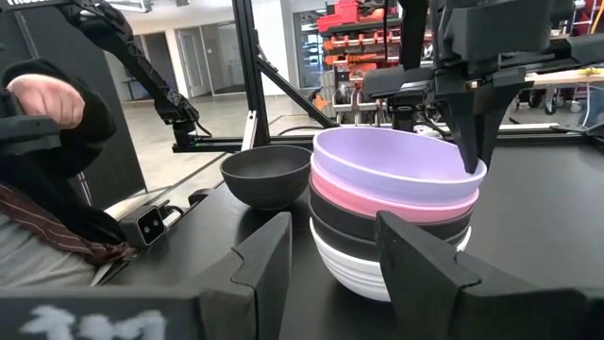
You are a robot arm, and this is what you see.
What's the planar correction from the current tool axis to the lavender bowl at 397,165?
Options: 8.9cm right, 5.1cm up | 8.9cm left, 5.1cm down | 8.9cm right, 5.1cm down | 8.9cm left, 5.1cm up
8.9cm right, 5.1cm down
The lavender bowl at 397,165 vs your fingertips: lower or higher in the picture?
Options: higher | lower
higher
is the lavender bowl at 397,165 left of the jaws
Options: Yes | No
No
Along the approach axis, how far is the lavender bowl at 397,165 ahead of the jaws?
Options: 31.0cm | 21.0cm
21.0cm
